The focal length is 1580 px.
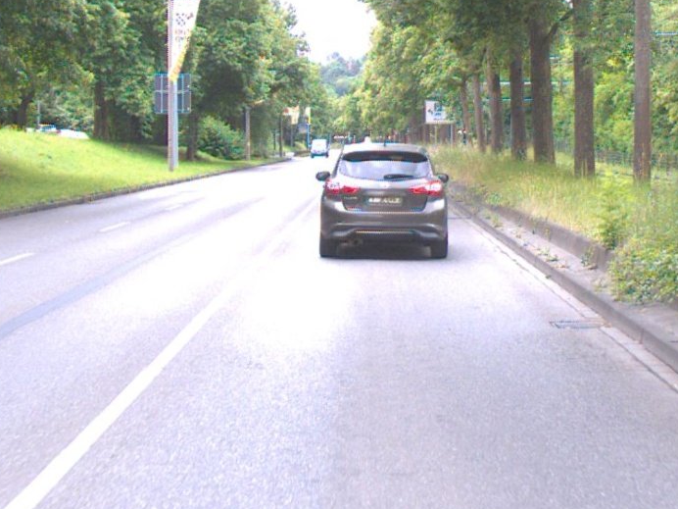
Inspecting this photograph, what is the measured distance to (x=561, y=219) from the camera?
22.9 m

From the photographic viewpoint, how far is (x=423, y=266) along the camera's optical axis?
65.0 ft

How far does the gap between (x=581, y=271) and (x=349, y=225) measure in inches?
158

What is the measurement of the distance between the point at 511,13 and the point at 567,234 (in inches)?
996

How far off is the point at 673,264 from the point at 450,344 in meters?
2.48

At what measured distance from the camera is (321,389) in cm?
1006

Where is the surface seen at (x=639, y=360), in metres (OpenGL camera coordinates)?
(2.15, -0.72, -11.29)

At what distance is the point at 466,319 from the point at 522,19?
32.1m

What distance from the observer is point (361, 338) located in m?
12.6

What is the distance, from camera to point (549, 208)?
80.8 feet

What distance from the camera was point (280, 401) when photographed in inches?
375

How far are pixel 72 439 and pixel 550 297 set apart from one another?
8.55m

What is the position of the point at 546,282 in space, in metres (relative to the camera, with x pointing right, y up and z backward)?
(2.32, -0.30, -17.66)

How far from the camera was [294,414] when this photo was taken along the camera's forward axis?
9.01 m

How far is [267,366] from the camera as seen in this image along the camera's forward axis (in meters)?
10.9

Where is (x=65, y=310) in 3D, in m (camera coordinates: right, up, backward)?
(-2.47, -0.47, -14.51)

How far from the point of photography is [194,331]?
12777 millimetres
